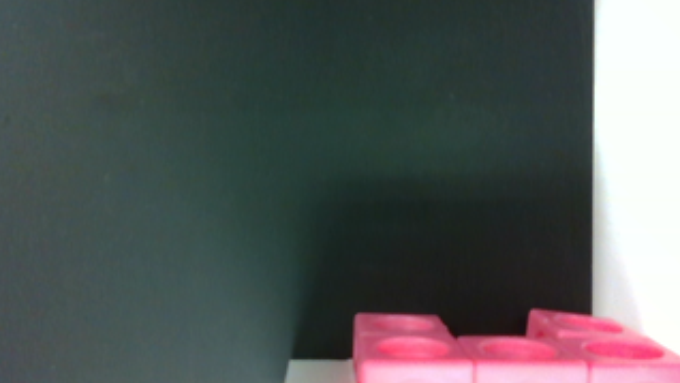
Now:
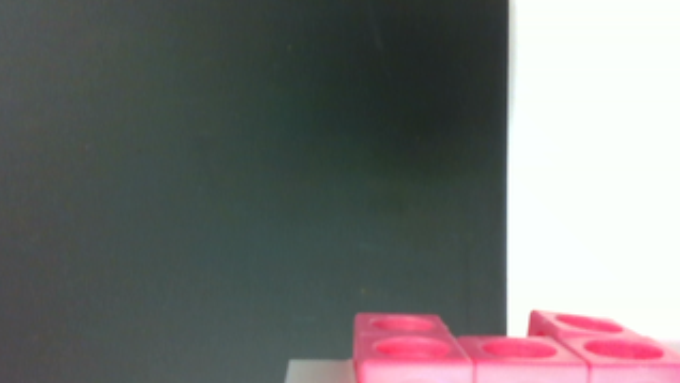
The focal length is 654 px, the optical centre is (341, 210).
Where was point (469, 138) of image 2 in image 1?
[542, 106]
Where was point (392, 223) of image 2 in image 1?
[419, 240]
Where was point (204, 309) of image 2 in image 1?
[122, 373]
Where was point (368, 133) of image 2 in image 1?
[383, 98]
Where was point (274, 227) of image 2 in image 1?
[234, 246]
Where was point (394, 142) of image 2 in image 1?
[423, 112]
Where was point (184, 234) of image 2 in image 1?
[91, 256]
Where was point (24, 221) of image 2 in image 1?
out of view
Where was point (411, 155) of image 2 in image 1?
[450, 132]
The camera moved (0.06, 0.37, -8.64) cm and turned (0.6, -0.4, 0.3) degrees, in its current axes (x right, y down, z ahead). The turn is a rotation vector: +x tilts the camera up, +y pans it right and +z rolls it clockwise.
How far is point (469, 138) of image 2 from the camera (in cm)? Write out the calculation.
Match in image 1: (542, 106)
Lens distortion: small
Without the rotation = (542, 106) rotated by (-0.6, 0.4, -0.3) degrees = (546, 112)
Shift in x = 546 − 469 = 77 px
Pixels from centre = 546 − 341 = 205 px
Depth = (focal length × move right − pixels from centre × move ahead) ÷ shift = (654 × 0.06 − 205 × (-8.64)) ÷ 77 = (39.24 − (-1771.2)) ÷ 77 = 1810.44 ÷ 77 = 23.5 cm
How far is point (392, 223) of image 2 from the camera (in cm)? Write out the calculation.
Match in image 1: (419, 240)
Lens distortion: small
Without the rotation = (419, 240) rotated by (-0.6, 0.4, -0.3) degrees = (424, 246)
Shift in x = 424 − 392 = 32 px
Pixels from centre = 424 − 341 = 83 px
Depth = (focal length × move right − pixels from centre × move ahead) ÷ shift = (654 × 0.06 − 83 × (-8.64)) ÷ 32 = (39.24 − (-717.12)) ÷ 32 = 756.36 ÷ 32 = 23.6 cm
